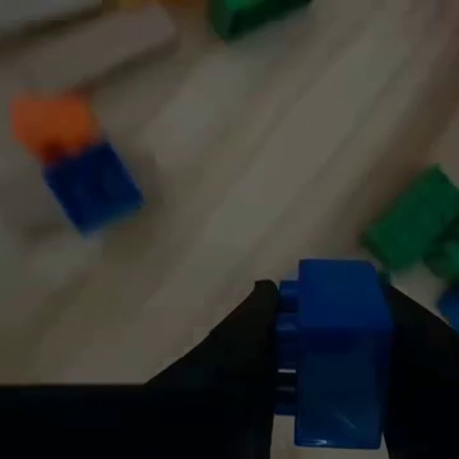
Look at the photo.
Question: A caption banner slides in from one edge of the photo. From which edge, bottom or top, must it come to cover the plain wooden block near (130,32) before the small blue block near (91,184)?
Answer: top

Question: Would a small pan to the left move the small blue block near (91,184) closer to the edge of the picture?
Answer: no

